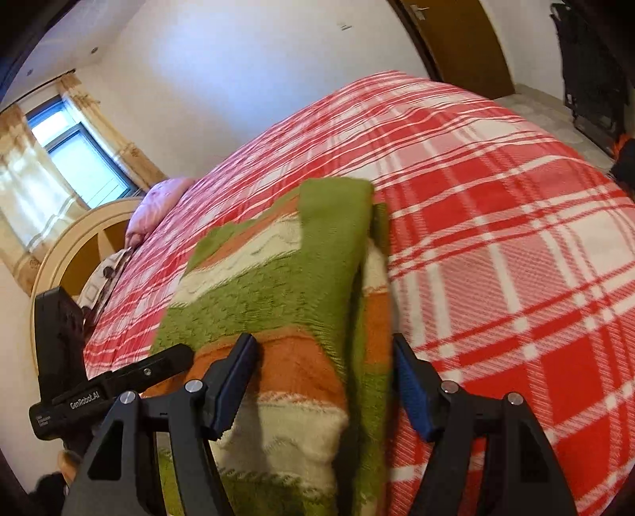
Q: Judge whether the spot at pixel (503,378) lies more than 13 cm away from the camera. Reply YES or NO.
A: NO
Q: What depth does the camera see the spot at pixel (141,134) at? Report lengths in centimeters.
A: about 161.6 cm
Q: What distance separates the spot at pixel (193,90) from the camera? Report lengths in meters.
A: about 1.468 m
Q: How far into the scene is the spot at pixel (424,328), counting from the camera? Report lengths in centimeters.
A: about 11.1 cm
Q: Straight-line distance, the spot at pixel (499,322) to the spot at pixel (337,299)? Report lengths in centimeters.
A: about 7.9 cm
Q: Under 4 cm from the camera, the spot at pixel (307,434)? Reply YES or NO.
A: NO
